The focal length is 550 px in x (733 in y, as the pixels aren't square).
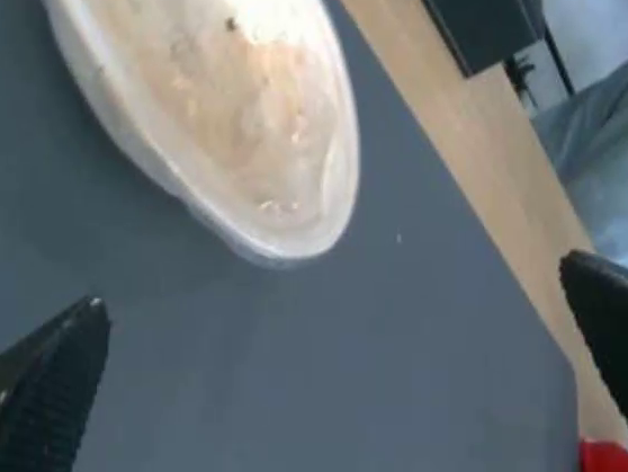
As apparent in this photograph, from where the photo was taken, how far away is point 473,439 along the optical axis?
0.522m

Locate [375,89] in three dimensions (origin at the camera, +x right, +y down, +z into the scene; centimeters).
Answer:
(5.6, -9.9, 50.4)

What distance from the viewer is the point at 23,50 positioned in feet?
0.828

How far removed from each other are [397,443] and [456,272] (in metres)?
0.184

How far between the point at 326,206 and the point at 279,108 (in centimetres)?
5.2

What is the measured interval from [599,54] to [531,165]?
100.04 inches

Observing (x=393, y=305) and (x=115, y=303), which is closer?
(x=115, y=303)

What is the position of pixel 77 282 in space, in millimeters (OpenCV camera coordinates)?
(-110, 16, 251)

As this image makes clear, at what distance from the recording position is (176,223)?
30.2cm

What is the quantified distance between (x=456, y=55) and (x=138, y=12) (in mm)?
451

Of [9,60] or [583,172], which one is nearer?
[9,60]

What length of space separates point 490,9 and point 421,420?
0.337m

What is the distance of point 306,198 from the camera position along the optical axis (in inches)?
12.18

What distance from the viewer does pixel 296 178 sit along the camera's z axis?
0.313 m

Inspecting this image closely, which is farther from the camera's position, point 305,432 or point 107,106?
point 305,432

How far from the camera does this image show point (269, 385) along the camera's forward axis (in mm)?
334

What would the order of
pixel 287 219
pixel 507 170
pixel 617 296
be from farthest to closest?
pixel 507 170 > pixel 287 219 > pixel 617 296

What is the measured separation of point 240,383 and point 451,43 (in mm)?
436

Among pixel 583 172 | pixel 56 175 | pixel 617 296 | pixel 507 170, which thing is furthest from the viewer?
pixel 583 172

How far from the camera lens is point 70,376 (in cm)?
10.1

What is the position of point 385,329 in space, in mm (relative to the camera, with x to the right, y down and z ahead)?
(57, 57, 442)

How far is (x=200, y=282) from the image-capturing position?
1.012ft

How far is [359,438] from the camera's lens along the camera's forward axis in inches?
15.37
